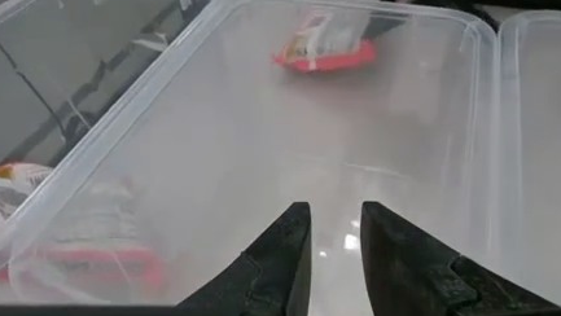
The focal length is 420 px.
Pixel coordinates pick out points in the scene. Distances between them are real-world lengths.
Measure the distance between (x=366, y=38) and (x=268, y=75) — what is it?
8.8 cm

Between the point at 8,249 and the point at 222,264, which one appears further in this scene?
the point at 222,264

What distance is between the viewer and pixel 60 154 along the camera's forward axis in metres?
0.394

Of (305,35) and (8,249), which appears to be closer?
(8,249)

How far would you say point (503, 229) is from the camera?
162 mm

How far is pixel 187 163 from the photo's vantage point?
322mm

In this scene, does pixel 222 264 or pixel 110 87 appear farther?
pixel 110 87

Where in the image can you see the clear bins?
[271, 112]

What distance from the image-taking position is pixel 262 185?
1.241ft

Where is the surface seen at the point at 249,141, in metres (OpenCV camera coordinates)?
(-0.029, -0.016, 0.404)

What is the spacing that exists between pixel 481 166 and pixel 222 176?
0.245m

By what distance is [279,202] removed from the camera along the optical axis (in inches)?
14.34

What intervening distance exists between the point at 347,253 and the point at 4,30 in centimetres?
31.6

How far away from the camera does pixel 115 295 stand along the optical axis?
280mm

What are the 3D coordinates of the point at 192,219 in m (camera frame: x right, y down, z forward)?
(-0.072, 0.051, 0.350)

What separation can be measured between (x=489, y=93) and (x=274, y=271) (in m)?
0.190

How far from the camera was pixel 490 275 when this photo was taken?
0.216 feet

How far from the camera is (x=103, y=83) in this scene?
1.324 ft
